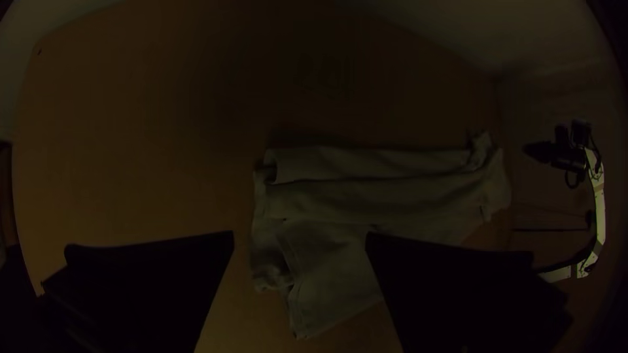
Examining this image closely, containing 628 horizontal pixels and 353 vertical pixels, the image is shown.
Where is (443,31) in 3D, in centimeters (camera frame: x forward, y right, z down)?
(35.1, 32.5, -33.6)

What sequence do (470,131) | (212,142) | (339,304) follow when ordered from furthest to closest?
(470,131) > (339,304) > (212,142)

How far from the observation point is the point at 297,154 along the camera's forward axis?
21.0 cm

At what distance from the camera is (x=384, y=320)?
25.4cm

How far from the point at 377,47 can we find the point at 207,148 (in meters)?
0.273

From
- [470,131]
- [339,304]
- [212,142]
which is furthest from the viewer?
[470,131]

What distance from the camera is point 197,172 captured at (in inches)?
6.91

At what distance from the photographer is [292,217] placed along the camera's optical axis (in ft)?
0.667

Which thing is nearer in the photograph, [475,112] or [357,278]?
[357,278]

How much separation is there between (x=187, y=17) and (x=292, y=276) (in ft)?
0.943

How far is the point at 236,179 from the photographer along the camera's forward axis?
0.620 feet

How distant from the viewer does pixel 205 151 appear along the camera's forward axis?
17.9 cm

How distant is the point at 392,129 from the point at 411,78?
4.55 inches

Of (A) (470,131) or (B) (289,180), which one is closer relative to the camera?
(B) (289,180)

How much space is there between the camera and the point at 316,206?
0.214 m

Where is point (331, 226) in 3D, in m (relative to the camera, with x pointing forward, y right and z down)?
(0.219, 0.032, 0.047)

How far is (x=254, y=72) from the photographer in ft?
0.656

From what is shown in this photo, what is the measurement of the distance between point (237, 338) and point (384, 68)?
37.7cm

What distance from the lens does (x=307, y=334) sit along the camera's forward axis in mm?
205

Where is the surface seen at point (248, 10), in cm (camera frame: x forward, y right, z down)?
(20.0, -5.8, -19.2)

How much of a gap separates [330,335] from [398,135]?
264mm

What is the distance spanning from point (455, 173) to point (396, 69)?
0.204 m

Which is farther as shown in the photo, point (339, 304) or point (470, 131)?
point (470, 131)
